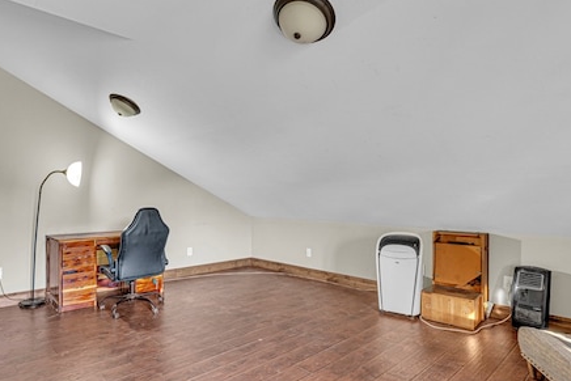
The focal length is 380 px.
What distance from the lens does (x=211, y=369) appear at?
8.40ft

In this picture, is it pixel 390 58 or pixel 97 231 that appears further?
pixel 97 231

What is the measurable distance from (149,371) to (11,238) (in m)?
2.41

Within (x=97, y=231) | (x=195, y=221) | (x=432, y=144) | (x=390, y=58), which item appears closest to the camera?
(x=390, y=58)

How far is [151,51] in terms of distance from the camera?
2.57m

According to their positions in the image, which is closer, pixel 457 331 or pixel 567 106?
pixel 567 106

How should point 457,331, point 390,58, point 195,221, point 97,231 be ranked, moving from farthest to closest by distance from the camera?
point 195,221
point 97,231
point 457,331
point 390,58

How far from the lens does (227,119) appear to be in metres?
3.15

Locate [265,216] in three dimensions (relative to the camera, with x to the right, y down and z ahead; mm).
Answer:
(-337, 402, 5833)

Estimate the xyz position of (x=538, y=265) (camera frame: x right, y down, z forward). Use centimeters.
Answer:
(226, 68, 372)

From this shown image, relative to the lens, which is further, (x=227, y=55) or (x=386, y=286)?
(x=386, y=286)

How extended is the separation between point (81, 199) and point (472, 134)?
399 centimetres

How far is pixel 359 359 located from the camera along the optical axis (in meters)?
2.84

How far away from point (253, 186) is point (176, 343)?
6.70 ft

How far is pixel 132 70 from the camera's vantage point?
9.42 feet

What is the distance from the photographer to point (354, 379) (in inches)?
99.7

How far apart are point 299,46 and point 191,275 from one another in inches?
156

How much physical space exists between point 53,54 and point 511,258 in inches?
178

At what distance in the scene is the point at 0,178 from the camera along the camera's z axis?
3.65 metres

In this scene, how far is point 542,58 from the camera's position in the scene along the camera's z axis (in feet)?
6.28

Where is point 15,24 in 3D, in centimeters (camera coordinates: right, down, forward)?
(-209, -128, 273)

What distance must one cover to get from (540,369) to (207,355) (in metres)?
2.16

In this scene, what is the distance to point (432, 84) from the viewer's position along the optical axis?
2.22 metres
